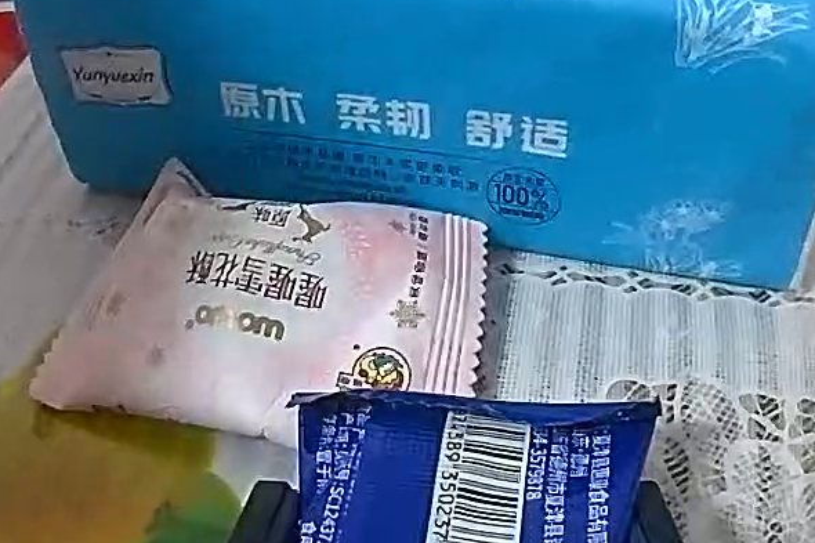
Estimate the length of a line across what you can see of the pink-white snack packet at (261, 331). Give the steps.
Physical size ≈ 3.9 cm
Endpoints: (244, 435), (283, 205)
Size in the image = √((283 − 244)² + (435 − 205)²) = 233 px
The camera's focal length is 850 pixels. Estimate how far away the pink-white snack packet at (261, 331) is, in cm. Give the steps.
Depth = focal length × physical size ÷ size in the image = 850 × 3.9 ÷ 233 = 14.2 cm
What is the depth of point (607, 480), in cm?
11.1
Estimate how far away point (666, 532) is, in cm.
10.2
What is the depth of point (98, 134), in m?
0.163
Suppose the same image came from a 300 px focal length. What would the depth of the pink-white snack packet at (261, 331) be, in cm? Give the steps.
Depth = focal length × physical size ÷ size in the image = 300 × 3.9 ÷ 233 = 5.0 cm
